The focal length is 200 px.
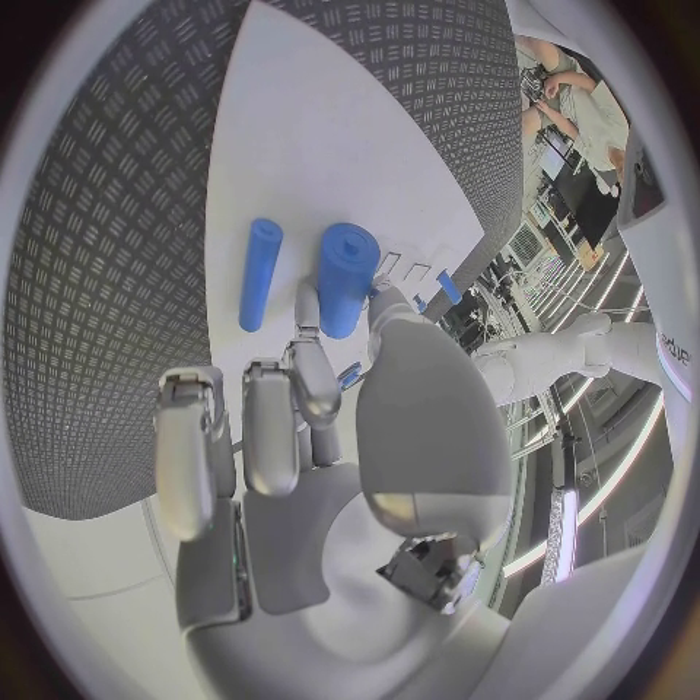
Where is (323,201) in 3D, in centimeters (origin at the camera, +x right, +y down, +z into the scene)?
(-1.0, -5.9, 8.8)

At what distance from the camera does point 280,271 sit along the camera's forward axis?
0.350 feet

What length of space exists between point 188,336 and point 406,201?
0.524 ft

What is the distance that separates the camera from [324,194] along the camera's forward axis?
8.6 centimetres

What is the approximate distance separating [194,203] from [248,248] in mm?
28

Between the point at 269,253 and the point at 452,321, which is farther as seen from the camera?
the point at 452,321

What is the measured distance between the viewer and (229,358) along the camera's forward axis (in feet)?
0.442

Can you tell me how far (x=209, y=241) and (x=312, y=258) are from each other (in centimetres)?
6.0

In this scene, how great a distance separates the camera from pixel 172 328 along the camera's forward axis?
88 millimetres

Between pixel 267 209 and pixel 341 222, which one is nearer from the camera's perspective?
pixel 267 209

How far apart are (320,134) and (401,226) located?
0.306 feet

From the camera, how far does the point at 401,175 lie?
0.329 ft

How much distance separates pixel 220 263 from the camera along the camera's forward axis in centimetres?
8.0

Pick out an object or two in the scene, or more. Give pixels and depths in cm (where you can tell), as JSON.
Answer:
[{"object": "thick cylinder", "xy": [347, 277]}, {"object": "thin rod", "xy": [257, 271], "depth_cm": 7.8}]

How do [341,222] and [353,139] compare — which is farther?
[341,222]

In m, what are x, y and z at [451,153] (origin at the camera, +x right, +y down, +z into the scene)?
(0.081, -0.117, 0.105)

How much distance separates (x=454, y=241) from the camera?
0.217 meters

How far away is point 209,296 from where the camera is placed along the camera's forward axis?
0.290 feet
